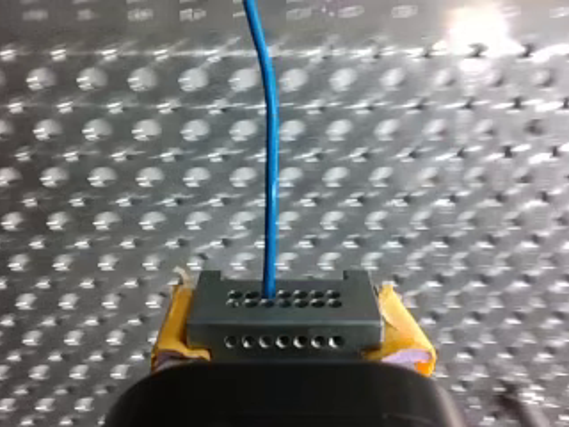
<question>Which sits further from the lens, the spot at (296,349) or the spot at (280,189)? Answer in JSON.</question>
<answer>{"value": "spot at (280,189)"}</answer>
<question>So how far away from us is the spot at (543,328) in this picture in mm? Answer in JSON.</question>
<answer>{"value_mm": 260}</answer>
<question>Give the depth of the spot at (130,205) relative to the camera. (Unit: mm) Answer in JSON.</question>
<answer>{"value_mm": 232}</answer>
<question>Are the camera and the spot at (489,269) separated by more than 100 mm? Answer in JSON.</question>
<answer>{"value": true}</answer>
